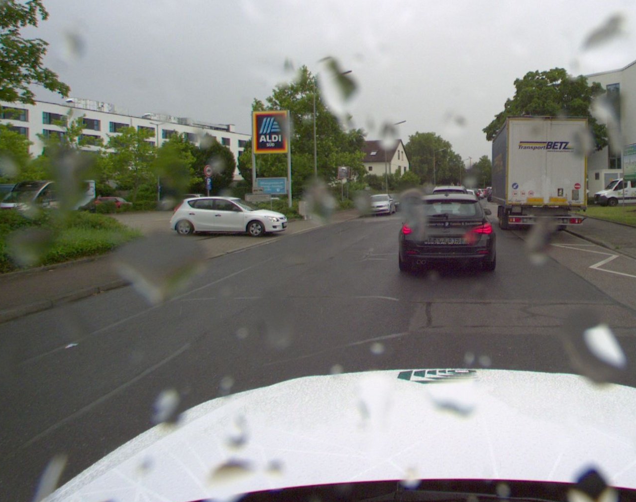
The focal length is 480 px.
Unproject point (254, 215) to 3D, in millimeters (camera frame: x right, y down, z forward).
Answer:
(-2150, -1364, 18896)

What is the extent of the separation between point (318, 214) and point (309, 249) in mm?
16447

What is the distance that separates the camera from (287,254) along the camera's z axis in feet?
43.2

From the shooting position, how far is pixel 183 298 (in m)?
8.37

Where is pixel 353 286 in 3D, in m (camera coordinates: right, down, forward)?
(0.63, 0.55, 7.90)

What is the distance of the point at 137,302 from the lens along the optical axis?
8419 mm

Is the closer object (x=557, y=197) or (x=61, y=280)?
(x=61, y=280)

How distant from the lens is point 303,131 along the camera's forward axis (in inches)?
1500

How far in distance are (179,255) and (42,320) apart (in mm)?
6497

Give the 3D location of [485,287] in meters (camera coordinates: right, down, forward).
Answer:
(2.78, 0.62, 7.65)

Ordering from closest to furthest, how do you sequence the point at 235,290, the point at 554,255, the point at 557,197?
1. the point at 235,290
2. the point at 554,255
3. the point at 557,197

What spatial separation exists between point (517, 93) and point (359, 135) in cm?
1635

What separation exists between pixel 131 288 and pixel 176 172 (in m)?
51.7

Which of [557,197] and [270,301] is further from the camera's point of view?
[557,197]

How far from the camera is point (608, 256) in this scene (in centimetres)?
1018

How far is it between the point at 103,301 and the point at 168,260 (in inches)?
182

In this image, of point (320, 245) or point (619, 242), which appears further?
point (320, 245)

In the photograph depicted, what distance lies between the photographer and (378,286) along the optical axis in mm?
7672

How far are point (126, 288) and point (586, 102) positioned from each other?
136ft

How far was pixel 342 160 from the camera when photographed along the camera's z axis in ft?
128

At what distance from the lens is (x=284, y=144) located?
28.5 m

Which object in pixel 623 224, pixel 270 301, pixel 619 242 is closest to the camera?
pixel 270 301

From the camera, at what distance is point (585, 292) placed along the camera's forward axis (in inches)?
255
